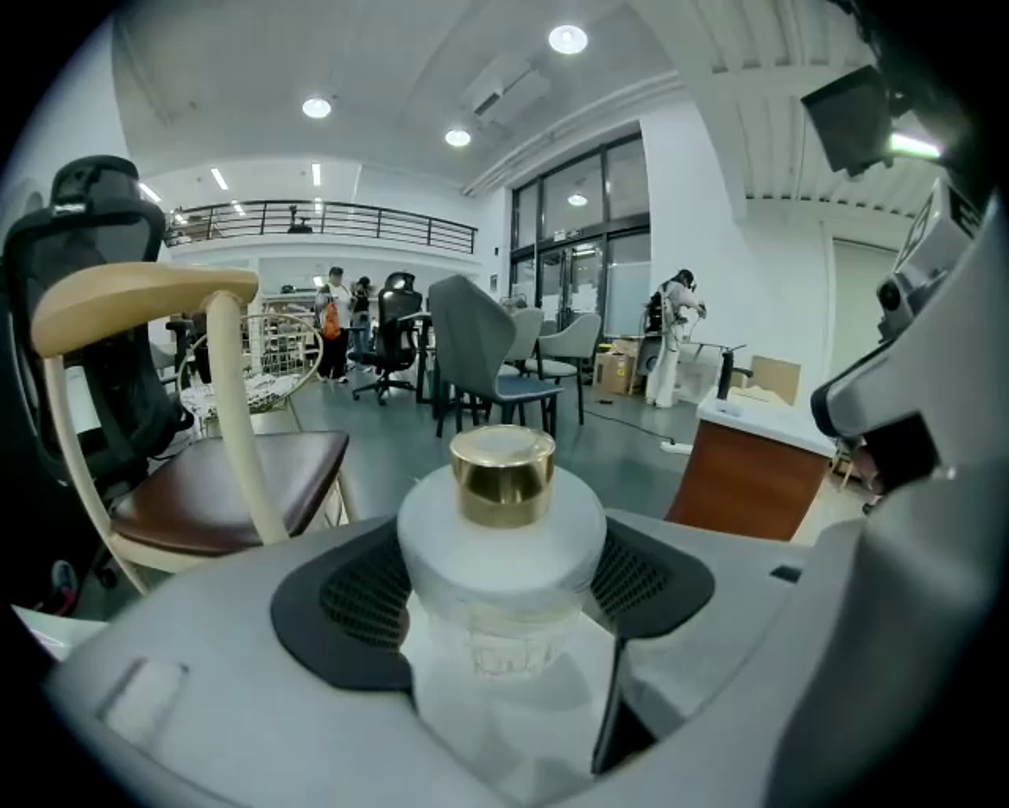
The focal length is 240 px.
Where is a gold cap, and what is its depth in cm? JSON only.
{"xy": [502, 467], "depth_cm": 5.3}
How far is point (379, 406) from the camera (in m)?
1.943
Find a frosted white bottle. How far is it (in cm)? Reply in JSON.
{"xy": [502, 534], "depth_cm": 5.4}
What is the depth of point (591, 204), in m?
3.567
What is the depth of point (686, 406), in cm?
240.2
